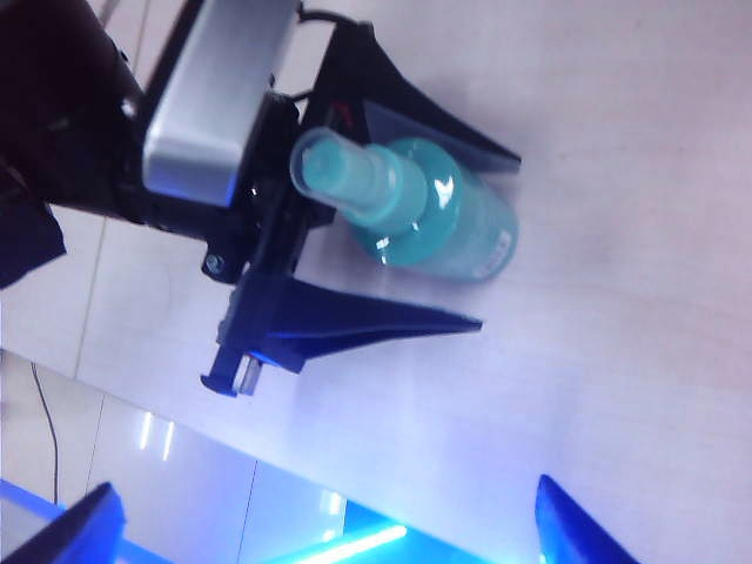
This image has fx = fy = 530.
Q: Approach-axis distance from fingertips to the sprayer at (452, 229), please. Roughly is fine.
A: Estimated 0.10 m.
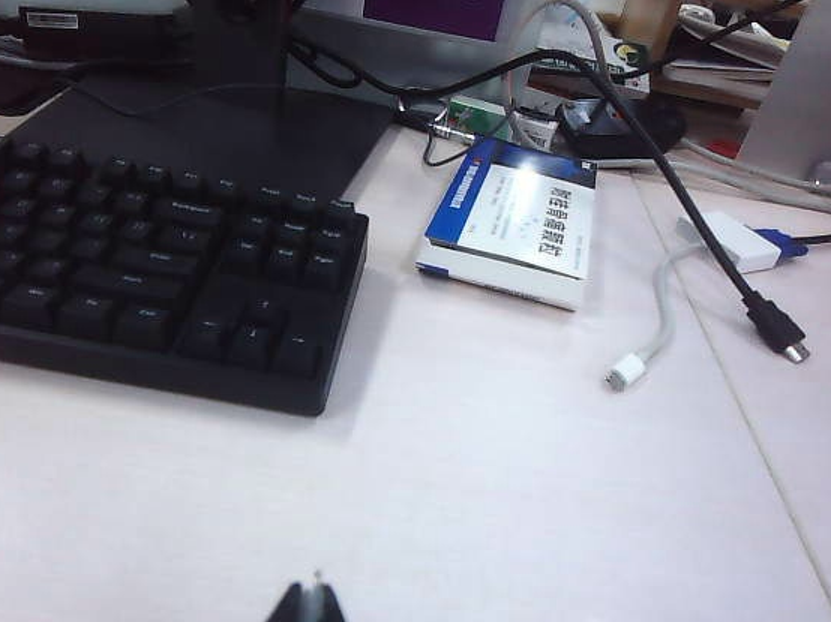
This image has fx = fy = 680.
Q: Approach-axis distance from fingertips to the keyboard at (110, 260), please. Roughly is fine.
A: Estimated 0.22 m.
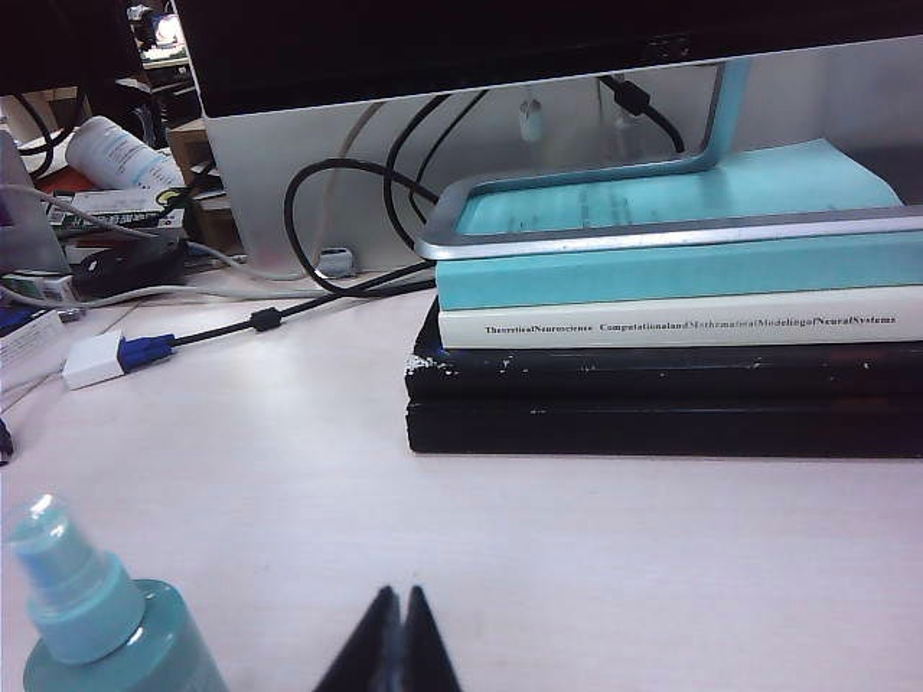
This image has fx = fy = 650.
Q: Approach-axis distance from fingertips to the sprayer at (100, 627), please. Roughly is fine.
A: Estimated 0.05 m.
